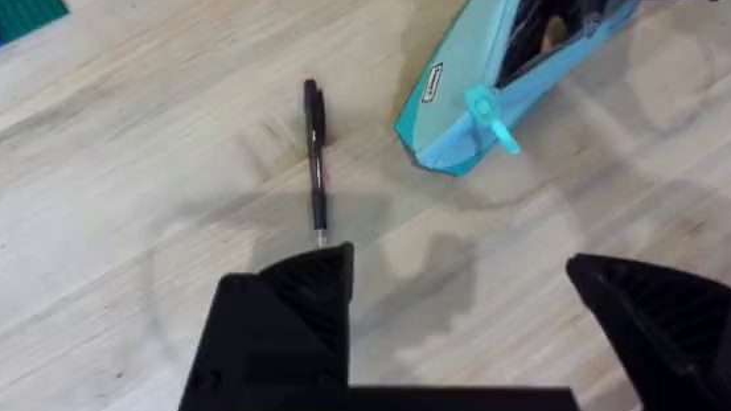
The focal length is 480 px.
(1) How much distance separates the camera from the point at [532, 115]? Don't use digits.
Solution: forty-five centimetres
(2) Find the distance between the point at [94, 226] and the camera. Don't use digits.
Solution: thirty-eight centimetres
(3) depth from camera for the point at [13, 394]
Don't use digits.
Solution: thirty-six centimetres
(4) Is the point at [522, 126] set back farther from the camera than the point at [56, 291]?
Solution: yes
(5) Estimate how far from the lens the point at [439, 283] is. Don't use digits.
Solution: forty-three centimetres
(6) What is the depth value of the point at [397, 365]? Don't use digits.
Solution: forty-two centimetres
